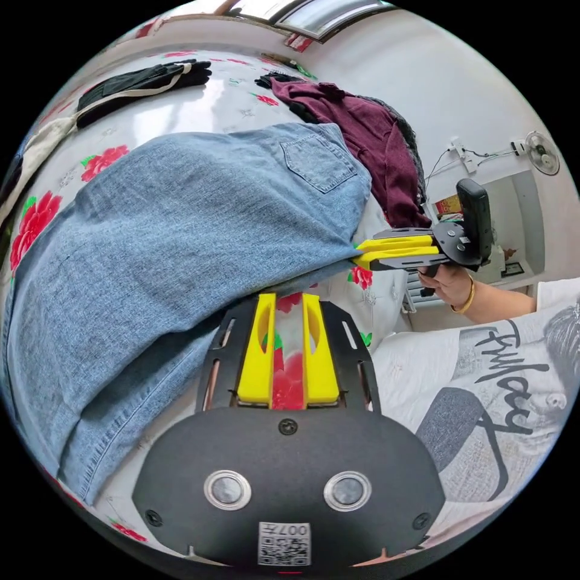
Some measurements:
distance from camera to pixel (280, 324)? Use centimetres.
18.7
